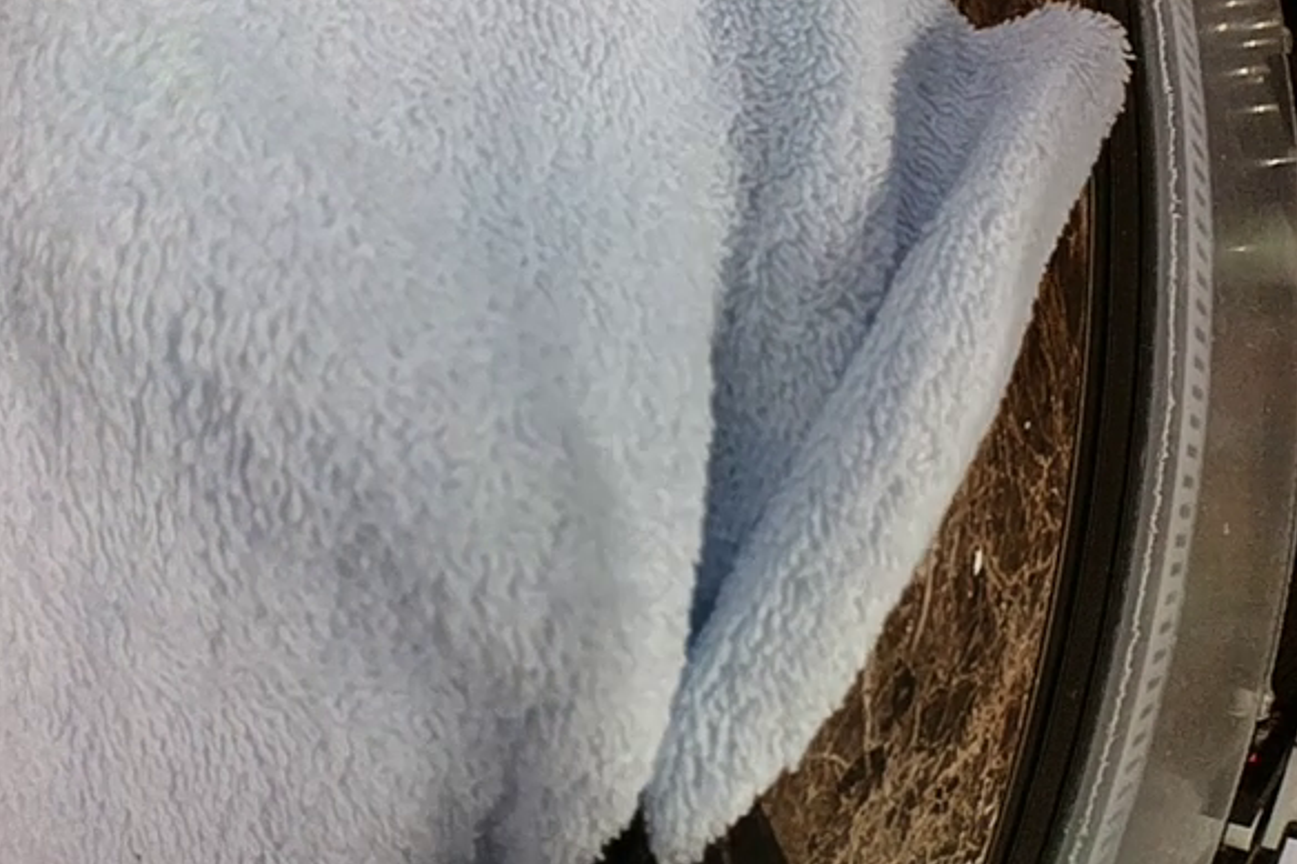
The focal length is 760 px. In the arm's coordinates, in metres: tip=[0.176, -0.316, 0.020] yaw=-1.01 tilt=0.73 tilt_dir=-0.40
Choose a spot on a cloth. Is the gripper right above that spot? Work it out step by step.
Cloth: at (498, 249)
Spot straight below the gripper: (675, 789)
Error right in the picture ≈ -0.022 m
Error up in the picture ≈ 0.070 m
Picture right, in the arm's axes = (cos(yaw), sin(yaw)) = (cos(-1.01), sin(-1.01)) = (0.532, -0.847)
Picture up, in the arm's axes = (-sin(yaw), cos(yaw)) = (0.847, 0.532)
Move = error right × picture right + error up × picture up = -0.022 × (0.532, -0.847) + 0.070 × (0.847, 0.532) = (0.048, 0.056) m
New position = tip + move = (0.176, -0.316) + (0.048, 0.056) = (0.224, -0.260) m
Distance to move = √(0.048² + 0.056²) = 0.074 m
Lined up (within 0.02 m)? 0.074 ≥ 0.02, so no
